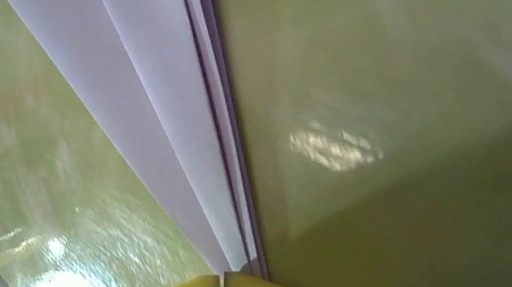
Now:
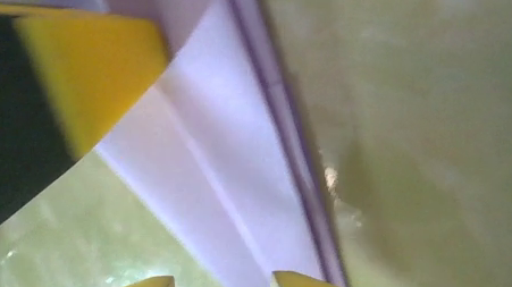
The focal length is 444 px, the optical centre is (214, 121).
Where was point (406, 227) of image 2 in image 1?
[309, 33]
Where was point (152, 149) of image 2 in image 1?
out of view
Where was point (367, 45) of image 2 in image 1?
out of view
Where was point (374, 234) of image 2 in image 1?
[270, 52]
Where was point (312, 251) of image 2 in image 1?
[204, 92]
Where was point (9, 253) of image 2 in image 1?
out of view
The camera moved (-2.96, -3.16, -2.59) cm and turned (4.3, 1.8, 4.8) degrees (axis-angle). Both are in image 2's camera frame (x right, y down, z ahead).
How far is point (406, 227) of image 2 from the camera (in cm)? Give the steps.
Match in image 1: (309, 33)
Lens distortion: small
Without the rotation = (309, 33) rotated by (-4.3, -1.8, -4.8) degrees = (287, 61)
Parallax in y = 61 - 227 = -166 px
Pixels from centre = 61 - 121 = -60 px
Depth = (focal length · move down - pixels from centre · move ahead) / parallax = (444 · (-3.16) - (-60) · (-2.59)) / (-166) = (-1403.04 - 155.4) / (-166) = -1558.44 / (-166) = 9.4 cm
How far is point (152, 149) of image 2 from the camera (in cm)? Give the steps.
Match in image 1: out of view, so can't triangulate
Depth by eye ≈ 14.6 cm
